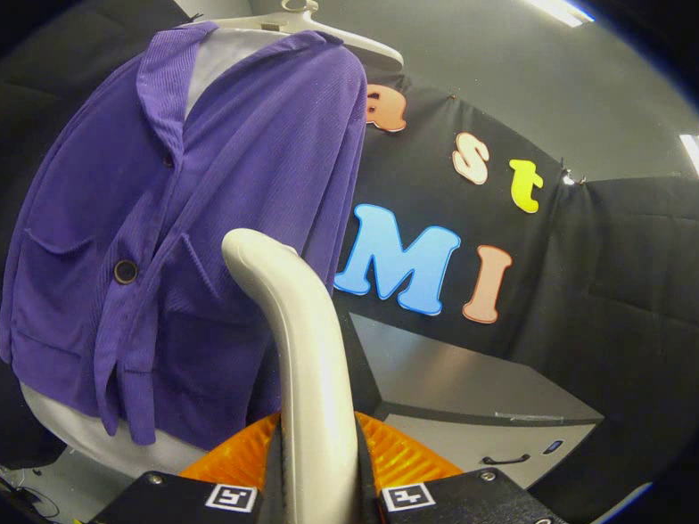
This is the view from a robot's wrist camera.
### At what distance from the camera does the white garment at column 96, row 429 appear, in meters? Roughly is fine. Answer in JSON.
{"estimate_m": 0.16}

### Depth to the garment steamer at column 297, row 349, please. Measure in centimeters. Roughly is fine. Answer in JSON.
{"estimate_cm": 12}

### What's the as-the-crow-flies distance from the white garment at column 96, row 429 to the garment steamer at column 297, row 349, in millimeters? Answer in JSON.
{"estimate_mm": 289}

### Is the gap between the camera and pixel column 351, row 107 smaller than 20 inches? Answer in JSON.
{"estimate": true}

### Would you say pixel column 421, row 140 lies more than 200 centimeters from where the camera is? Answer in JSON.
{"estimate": false}

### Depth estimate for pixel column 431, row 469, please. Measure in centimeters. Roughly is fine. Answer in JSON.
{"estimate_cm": 7}

